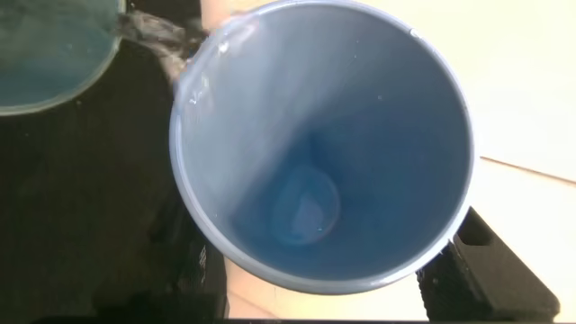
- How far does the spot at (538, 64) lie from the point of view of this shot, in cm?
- 24.5 centimeters.
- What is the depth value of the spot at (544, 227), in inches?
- 9.8 inches.
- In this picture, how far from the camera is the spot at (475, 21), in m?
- 0.251 meters.
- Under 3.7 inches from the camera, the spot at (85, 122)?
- Nope.
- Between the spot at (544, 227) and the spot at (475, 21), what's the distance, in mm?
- 188 millimeters.
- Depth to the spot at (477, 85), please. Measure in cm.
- 25.2 centimeters.
